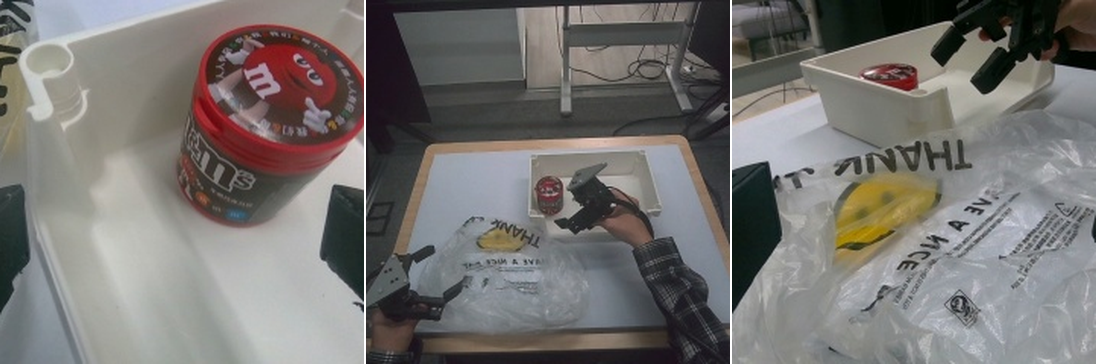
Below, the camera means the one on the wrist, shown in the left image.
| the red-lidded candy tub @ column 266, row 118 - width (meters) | 0.061 |
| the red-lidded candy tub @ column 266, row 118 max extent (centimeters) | 9.2 |
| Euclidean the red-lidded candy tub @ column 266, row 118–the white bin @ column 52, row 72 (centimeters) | 7.7 |
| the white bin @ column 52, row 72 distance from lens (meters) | 0.118 |
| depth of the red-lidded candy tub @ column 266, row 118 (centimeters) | 11.4 |
